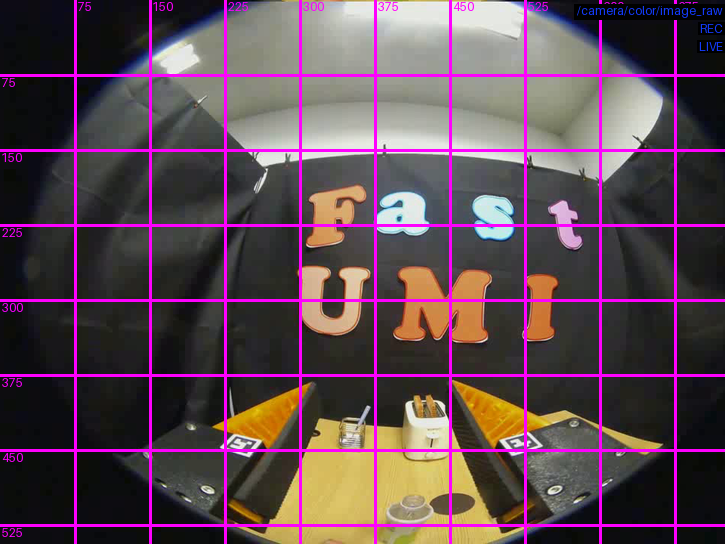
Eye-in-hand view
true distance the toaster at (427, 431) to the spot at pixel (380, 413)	34.1 cm.
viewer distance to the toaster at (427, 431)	44.6 cm.
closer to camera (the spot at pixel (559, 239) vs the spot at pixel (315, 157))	The spot at pixel (559, 239).
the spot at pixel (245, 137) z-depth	190.4 cm.
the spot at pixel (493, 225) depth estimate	88.1 cm.
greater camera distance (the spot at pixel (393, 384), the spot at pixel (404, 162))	The spot at pixel (404, 162).
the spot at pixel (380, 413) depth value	73.9 cm.
